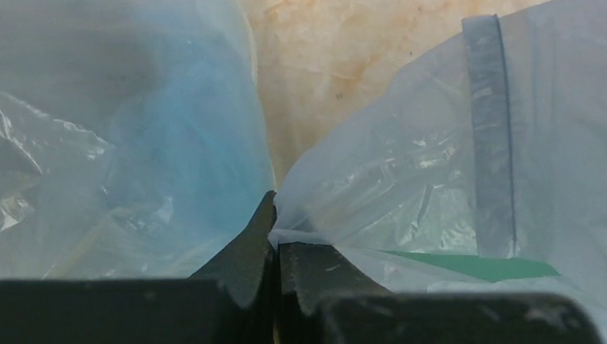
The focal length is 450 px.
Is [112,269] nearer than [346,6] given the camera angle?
Yes

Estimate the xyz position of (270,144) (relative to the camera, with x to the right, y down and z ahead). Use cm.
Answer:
(-2.9, -2.5, 39.0)

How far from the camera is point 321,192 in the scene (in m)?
0.129

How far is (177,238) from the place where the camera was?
0.226 m

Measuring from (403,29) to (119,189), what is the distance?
32.9cm

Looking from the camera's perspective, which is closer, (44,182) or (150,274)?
(44,182)

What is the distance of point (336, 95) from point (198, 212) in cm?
21.8

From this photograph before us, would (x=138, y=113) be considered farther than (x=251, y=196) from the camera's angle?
No

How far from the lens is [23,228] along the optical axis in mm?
185

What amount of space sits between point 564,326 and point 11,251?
8.20 inches

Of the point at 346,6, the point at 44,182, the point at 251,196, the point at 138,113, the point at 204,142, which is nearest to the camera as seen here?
the point at 44,182

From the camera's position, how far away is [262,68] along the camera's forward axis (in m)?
0.391

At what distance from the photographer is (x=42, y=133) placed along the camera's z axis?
18.8cm

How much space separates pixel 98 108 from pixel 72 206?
4.5cm

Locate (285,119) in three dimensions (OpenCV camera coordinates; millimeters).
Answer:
(-17, -47, 395)

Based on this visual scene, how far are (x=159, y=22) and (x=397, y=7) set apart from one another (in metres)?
0.270

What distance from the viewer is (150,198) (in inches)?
8.20

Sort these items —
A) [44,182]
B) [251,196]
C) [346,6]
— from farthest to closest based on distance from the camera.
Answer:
[346,6] → [251,196] → [44,182]

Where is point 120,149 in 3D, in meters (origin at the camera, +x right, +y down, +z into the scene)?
(-0.084, -0.010, 0.199)

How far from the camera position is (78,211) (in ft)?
0.627

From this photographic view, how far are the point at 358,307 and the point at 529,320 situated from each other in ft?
0.041

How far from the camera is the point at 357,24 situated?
41.8 cm

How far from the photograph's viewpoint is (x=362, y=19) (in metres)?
0.420
